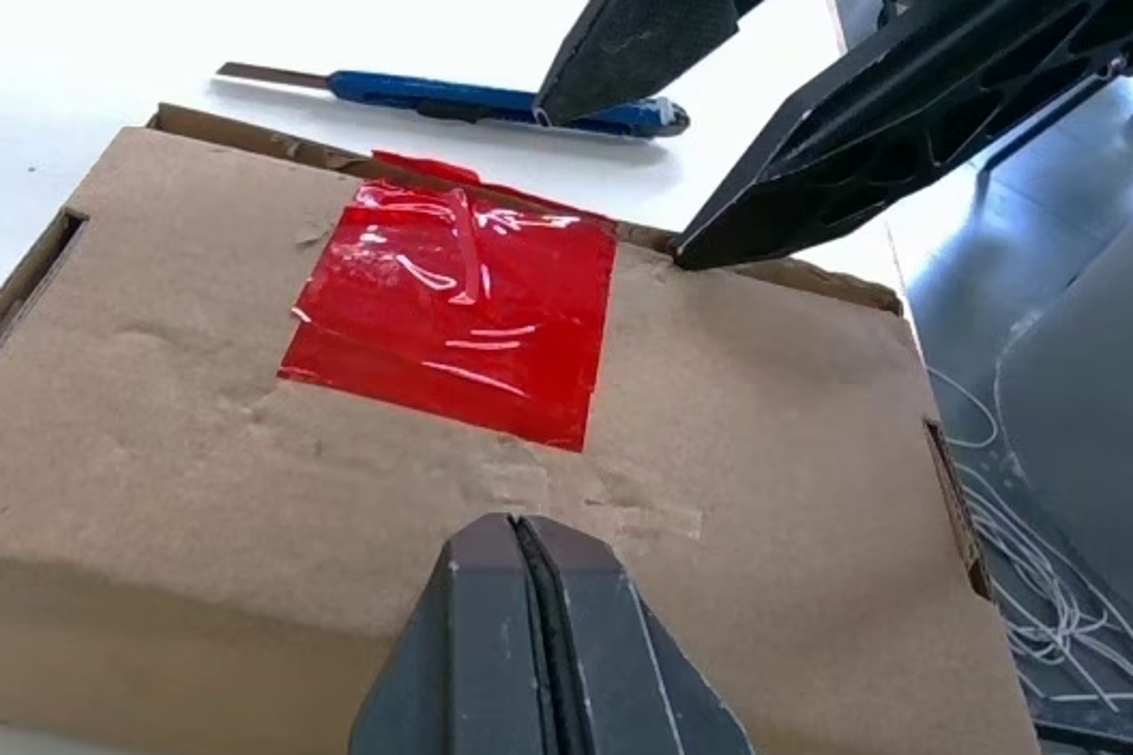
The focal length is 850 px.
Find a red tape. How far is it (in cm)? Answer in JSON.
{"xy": [455, 305], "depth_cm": 14.1}
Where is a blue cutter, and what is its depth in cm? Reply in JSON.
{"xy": [438, 99], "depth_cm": 27.4}
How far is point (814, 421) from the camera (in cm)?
14.3
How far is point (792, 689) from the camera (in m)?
0.107
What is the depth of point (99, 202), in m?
0.139
